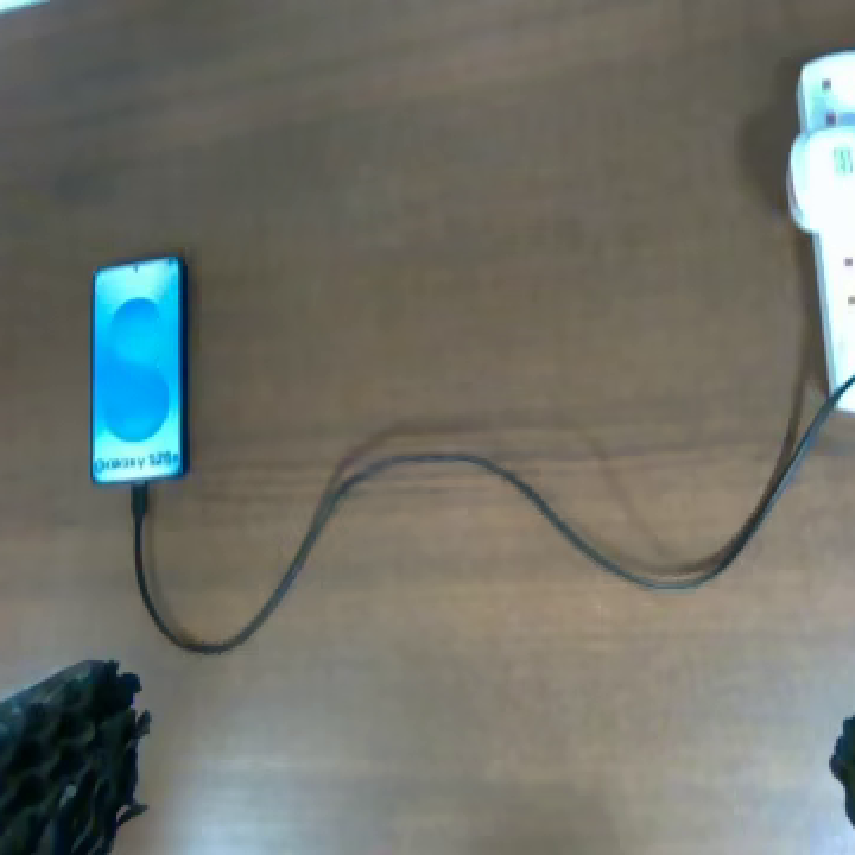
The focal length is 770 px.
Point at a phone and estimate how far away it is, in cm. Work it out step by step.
Position in the image: (138, 450)
Endpoints: (138, 262), (138, 480)
Size in pixels = 480 - 262 = 218 px
Real size ~ 15.7 cm
Distance from the camera = focal length * real size / size in pixels = 770 * 15.7 / 218 = 55.5 cm
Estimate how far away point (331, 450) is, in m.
0.509
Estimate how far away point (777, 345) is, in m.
0.459
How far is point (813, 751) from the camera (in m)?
0.426
